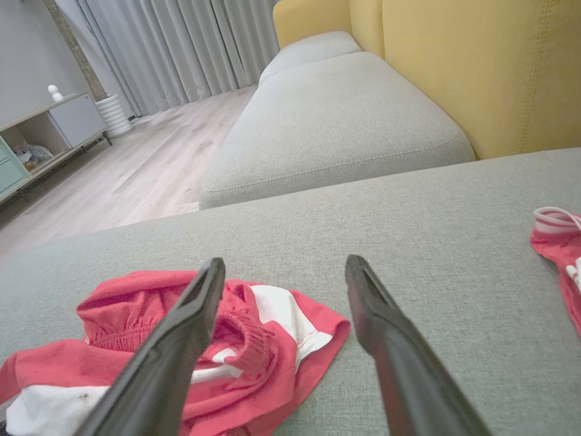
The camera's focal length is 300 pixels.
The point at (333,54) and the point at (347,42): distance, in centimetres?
34.8 centimetres
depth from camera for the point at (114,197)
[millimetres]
1703 millimetres
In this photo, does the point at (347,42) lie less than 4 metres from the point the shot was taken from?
yep
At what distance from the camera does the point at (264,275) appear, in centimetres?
29.0 centimetres
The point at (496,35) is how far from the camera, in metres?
0.481 metres
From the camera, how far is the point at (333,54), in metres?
1.586 metres
